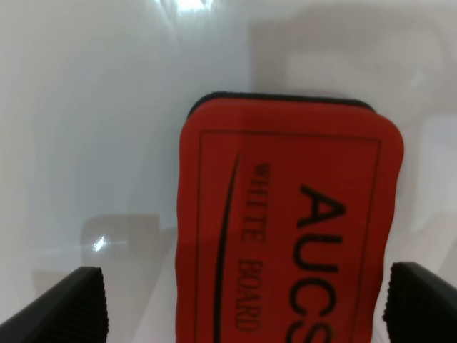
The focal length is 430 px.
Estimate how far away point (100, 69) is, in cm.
11.7
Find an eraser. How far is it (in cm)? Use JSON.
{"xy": [285, 215], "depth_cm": 10.9}
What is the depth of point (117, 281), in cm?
13.5
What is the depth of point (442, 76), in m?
0.117
